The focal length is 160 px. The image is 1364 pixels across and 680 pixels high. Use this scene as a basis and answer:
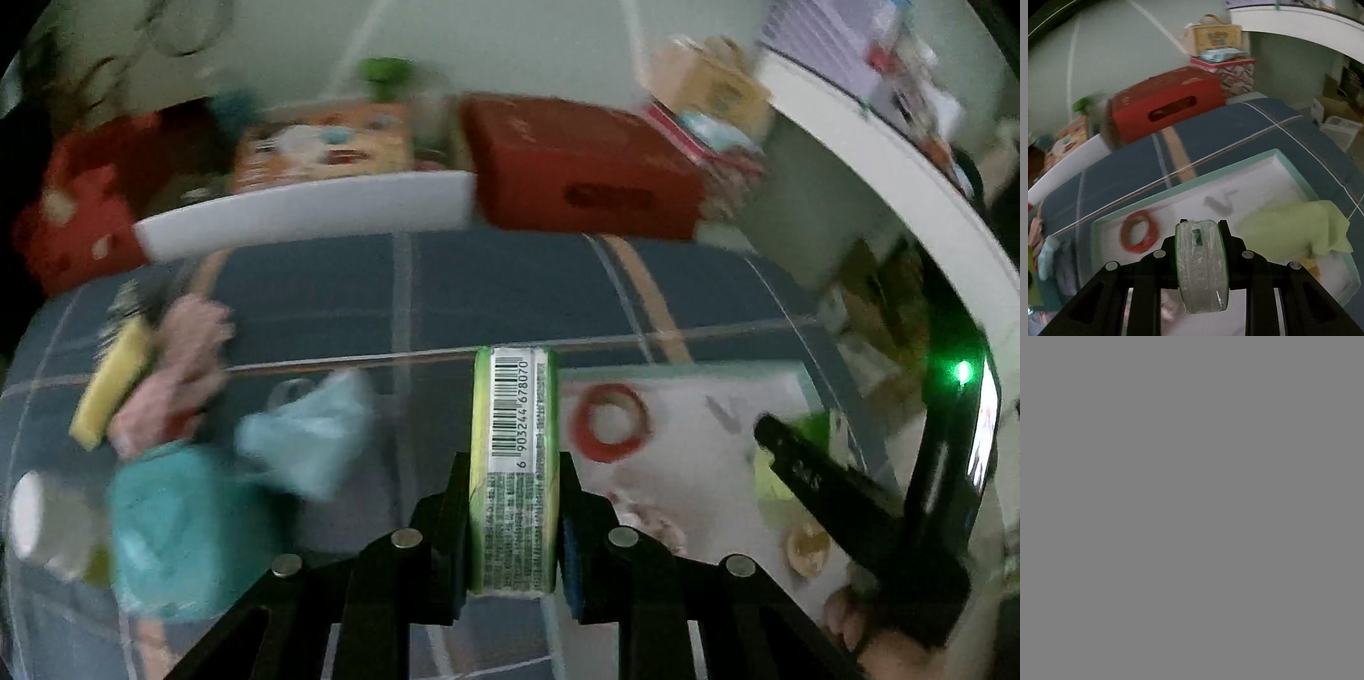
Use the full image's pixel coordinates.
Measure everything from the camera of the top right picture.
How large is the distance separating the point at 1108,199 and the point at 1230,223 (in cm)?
20.8

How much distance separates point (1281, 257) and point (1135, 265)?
0.158 metres

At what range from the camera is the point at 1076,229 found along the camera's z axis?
0.219m

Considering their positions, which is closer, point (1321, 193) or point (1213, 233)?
point (1213, 233)

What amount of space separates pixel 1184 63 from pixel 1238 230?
26.56 inches

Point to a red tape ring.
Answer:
(1138, 234)

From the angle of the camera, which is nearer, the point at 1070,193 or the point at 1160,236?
the point at 1160,236

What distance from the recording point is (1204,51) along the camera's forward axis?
1.580 feet

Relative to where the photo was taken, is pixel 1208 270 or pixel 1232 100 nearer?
pixel 1208 270

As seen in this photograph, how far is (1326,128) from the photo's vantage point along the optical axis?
407 millimetres

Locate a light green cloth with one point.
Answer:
(1297, 225)

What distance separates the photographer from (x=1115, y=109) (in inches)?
15.89

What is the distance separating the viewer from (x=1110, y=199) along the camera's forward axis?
248mm

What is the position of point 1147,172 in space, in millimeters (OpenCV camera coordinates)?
(-85, 6, 271)

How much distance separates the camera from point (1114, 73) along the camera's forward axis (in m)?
0.492

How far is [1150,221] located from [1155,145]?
0.574 feet

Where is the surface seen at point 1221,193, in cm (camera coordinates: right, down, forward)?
(3.5, 3.5, 21.2)

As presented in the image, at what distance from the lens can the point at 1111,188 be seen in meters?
0.264

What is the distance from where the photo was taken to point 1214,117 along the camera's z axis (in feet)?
1.128
